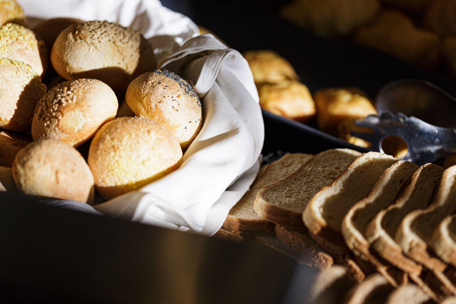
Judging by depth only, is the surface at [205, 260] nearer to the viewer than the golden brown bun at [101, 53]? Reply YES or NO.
YES

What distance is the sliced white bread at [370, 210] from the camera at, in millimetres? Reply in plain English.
The distance between the lens and the sliced white bread at [370, 210] is 320 mm.

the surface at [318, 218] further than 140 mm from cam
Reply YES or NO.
YES

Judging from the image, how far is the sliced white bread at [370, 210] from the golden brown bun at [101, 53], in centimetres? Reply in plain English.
The golden brown bun at [101, 53] lies at a distance from the sliced white bread at [370, 210] of about 27.3 cm.

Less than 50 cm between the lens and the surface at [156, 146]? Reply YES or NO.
YES

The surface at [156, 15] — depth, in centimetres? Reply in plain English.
Along the camera's viewing axis, the surface at [156, 15] is 48.2 cm out.

